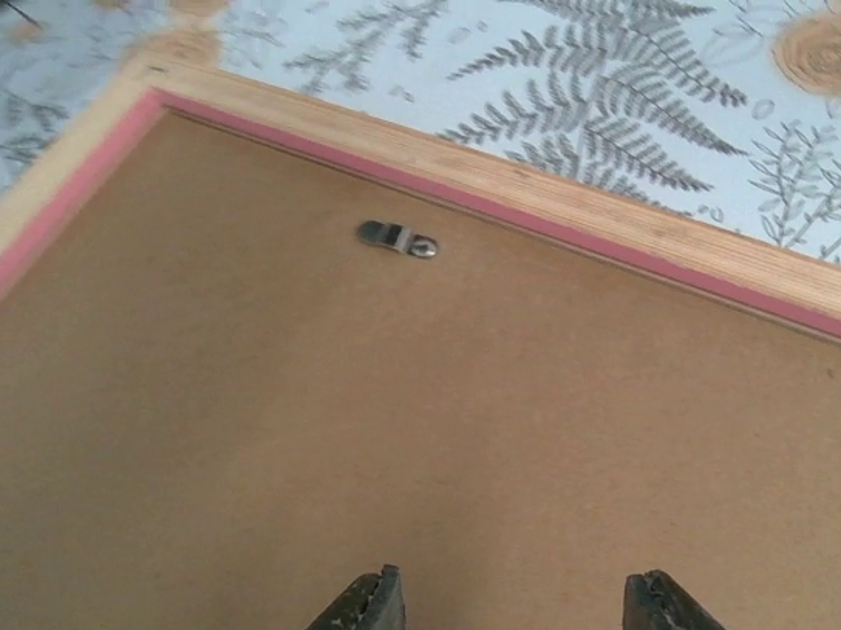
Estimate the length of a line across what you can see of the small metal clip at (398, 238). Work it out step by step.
True span: about 2.5 cm
Endpoints: (359, 227), (438, 250)
Span in the image = sqrt((438 - 359)^2 + (250 - 227)^2) = 82 px
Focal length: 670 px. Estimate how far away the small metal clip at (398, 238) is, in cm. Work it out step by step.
Depth = focal length * true span / span in the image = 670 * 2.5 / 82 = 20.4 cm
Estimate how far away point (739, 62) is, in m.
0.227
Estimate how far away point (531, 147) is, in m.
0.218
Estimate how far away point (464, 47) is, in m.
0.240
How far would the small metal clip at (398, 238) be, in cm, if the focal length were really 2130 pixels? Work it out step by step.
Depth = focal length * true span / span in the image = 2130 * 2.5 / 82 = 64.9 cm
